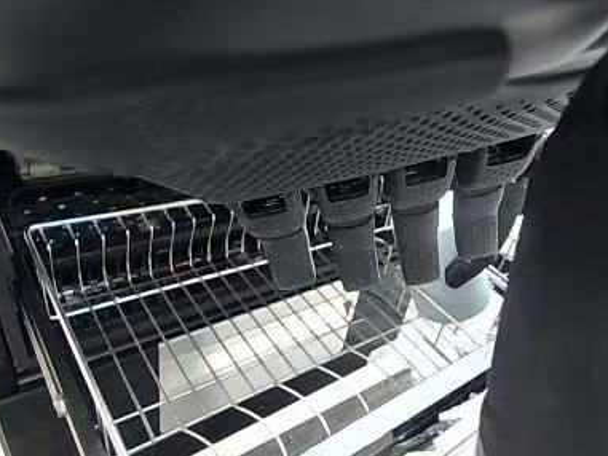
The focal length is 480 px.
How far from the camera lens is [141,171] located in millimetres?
75

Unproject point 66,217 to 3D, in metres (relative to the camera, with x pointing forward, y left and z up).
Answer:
(0.561, 0.253, 0.013)

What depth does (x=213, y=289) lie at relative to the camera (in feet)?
2.040

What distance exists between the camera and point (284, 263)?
158mm

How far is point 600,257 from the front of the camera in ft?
0.193

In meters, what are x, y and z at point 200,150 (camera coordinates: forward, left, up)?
(0.073, 0.015, 0.011)

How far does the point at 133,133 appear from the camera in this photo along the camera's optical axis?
66mm

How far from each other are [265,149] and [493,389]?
59 mm

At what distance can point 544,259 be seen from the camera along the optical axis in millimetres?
68

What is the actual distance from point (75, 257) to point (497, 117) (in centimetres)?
58.3

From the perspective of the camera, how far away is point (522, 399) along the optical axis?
0.077 m

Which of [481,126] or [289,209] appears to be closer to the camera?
[481,126]

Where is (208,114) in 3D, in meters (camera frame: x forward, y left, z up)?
(0.064, 0.012, 0.015)

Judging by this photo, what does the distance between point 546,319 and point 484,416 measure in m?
0.032

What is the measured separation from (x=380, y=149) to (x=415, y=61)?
22 millimetres

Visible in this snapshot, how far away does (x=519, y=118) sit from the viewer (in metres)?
0.074

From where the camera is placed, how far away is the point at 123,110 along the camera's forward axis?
61 millimetres

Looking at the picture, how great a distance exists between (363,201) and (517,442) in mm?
66

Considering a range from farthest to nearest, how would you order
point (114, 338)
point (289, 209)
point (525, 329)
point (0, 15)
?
point (114, 338)
point (289, 209)
point (525, 329)
point (0, 15)

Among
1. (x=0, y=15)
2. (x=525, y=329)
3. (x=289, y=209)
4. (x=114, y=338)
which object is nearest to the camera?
(x=0, y=15)

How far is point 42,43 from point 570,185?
0.066 meters

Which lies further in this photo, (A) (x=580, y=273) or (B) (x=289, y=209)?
(B) (x=289, y=209)
